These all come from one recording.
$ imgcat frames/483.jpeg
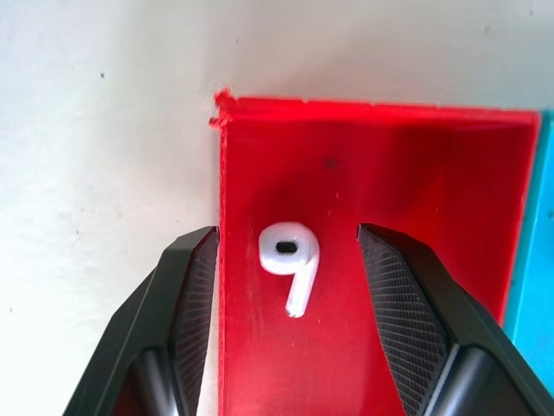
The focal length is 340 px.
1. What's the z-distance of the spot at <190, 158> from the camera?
12 centimeters
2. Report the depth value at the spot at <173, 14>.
11 centimeters
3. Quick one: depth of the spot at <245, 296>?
12 centimeters
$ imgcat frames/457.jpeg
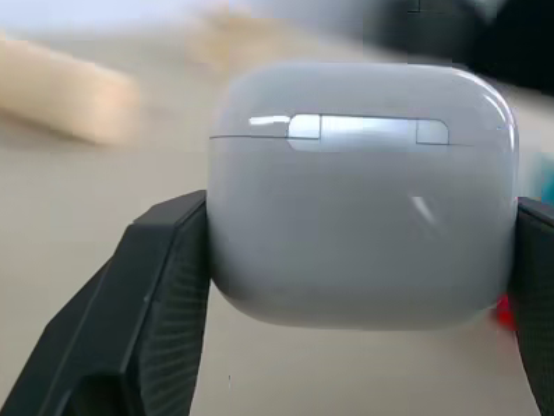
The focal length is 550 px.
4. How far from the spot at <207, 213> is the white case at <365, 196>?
3 centimeters
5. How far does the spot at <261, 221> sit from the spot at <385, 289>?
2 centimeters
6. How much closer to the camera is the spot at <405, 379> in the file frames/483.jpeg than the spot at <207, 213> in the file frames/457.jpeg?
2 centimeters
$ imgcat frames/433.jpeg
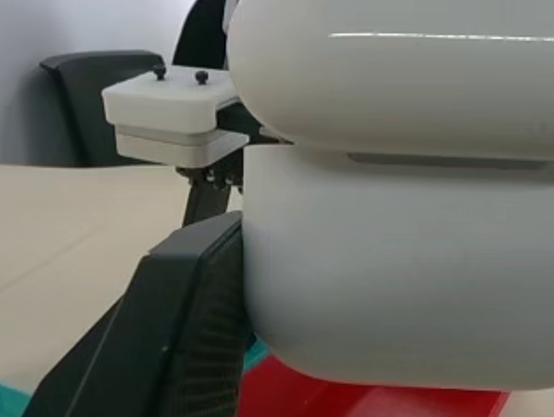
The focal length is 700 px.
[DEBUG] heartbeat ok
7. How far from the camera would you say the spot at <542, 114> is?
7 centimeters
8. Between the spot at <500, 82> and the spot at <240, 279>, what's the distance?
4 centimeters
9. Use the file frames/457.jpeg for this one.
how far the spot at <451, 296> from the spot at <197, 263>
4 centimeters
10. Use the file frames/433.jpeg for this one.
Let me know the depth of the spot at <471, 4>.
8 centimeters
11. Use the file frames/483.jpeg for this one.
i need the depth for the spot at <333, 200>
12 centimeters
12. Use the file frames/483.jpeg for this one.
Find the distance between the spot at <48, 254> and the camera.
13 centimeters
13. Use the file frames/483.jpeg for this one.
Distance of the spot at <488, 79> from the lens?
12 centimeters
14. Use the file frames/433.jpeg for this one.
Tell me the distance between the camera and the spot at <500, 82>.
7 centimeters
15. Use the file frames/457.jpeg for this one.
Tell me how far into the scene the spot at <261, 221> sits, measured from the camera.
9 centimeters
